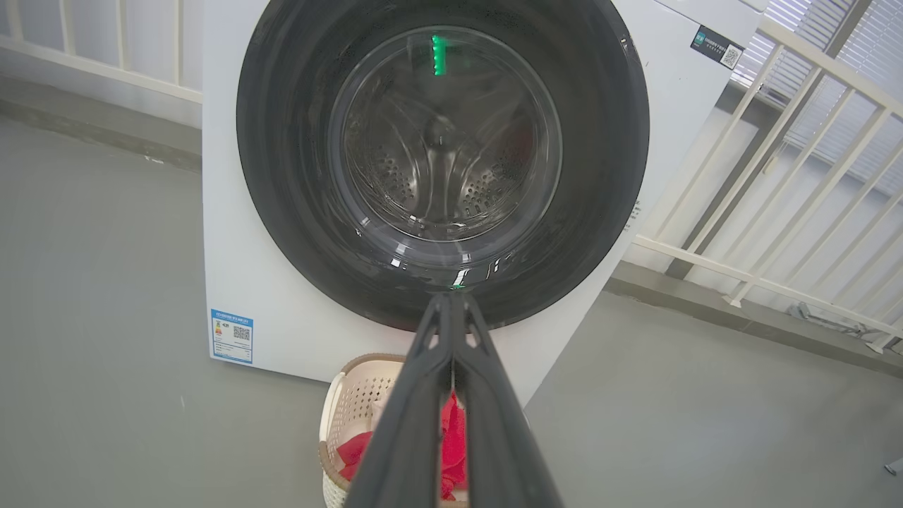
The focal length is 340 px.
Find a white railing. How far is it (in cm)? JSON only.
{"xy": [725, 265], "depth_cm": 159.6}
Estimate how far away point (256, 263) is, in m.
0.51
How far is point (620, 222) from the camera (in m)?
0.44
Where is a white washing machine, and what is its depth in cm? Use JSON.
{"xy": [449, 138], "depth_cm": 46.7}
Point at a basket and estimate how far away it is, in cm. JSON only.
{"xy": [365, 378], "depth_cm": 58.6}
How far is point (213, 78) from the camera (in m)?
0.39
